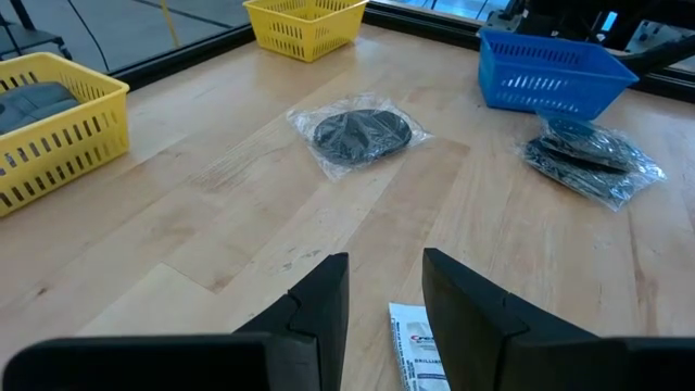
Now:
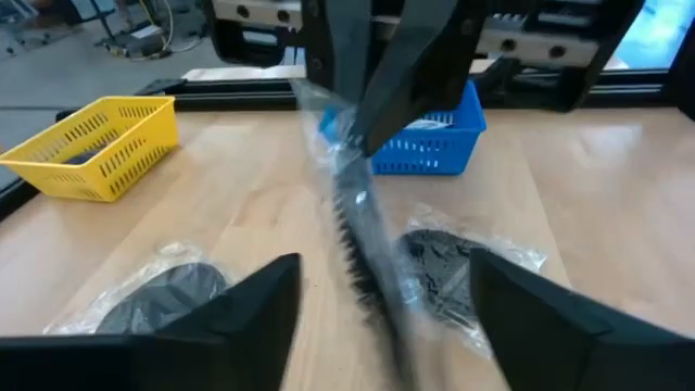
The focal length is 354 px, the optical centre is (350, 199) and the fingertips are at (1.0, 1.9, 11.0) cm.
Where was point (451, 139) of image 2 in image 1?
[596, 85]
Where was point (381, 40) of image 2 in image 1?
out of view
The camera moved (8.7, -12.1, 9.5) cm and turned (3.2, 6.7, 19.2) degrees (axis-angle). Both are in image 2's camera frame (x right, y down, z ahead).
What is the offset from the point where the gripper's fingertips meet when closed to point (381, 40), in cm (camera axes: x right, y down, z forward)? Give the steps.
Same point in image 1: out of view, so can't triangulate
Estimated depth: about 12.0 cm
Right of the camera = (x - centre x) * depth / focal length = (381 - 350) * 12.0 / 354 = 1.1 cm
Down from the camera = (y - centre y) * depth / focal length = (40 - 199) * 12.0 / 354 = -5.4 cm
Offset = (right, down, depth) - fingertips = (1.1, -5.4, 12.0) - (1.0, 1.9, 11.0) = (0.1, -7.3, 1.0) cm
Between the fingers? no
